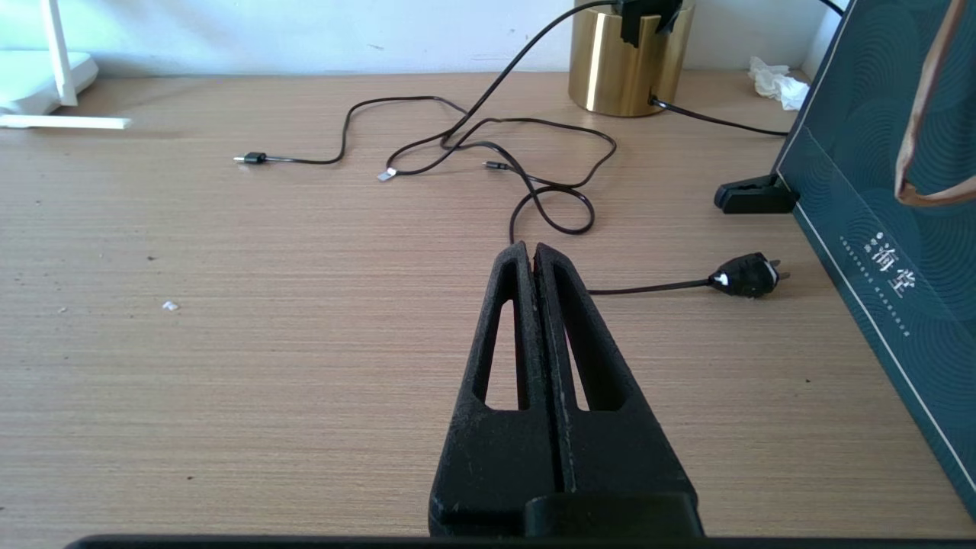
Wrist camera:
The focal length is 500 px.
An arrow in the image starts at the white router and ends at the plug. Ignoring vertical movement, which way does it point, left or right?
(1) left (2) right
(2)
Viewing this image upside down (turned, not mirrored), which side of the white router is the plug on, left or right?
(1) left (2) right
(1)
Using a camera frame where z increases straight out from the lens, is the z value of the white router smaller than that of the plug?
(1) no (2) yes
(1)
